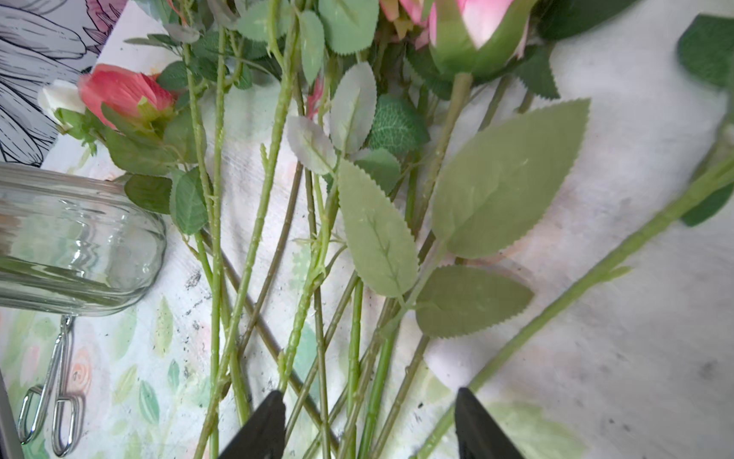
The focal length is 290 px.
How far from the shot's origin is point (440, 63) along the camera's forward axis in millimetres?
133

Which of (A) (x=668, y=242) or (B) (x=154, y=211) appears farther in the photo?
(B) (x=154, y=211)

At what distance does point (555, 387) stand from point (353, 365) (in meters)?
0.10

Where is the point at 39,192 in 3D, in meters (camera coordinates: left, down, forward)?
(0.225, -0.024, 0.199)

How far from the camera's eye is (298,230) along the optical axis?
203mm

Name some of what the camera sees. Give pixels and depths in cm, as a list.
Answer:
- pink flowers (485, 4): 11.8 cm
- vase (62, 235): 20.6 cm

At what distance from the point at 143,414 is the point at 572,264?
1.037ft

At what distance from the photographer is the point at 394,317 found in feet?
0.48

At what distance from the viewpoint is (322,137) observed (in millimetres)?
148

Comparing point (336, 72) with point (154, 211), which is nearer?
point (336, 72)

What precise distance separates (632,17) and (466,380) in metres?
0.19

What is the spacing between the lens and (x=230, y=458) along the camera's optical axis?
0.07 metres

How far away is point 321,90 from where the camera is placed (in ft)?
0.52

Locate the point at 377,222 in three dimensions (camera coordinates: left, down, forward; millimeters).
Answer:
(-5, -3, 124)

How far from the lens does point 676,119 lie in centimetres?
13.1

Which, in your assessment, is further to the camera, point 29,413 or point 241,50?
point 29,413

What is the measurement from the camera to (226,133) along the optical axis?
0.26 m

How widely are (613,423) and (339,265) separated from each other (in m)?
0.15
